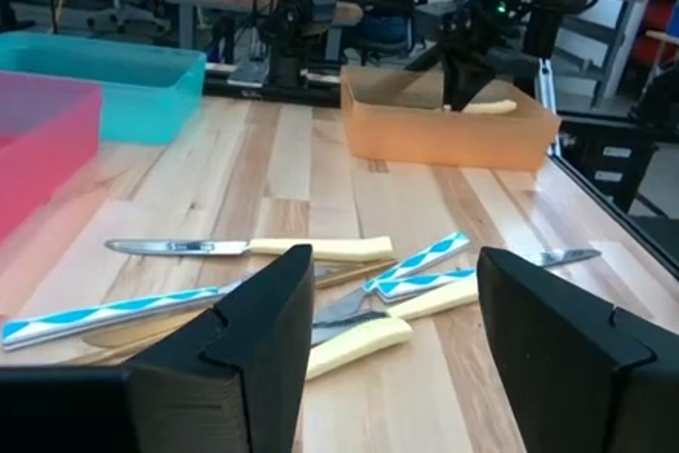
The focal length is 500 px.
> which way from the jaws is the yellow handle seen at (333, 250) in the image, right or left?
left
> The blade seen at (151, 247) stays where it is. Does the yellow handle seen at (333, 250) need to be moved left or right to reach it?
left
> which direction does the teal-and-white striped handle seen at (394, 290) need to be dragged to reach the blade seen at (151, 247), right or left?
left
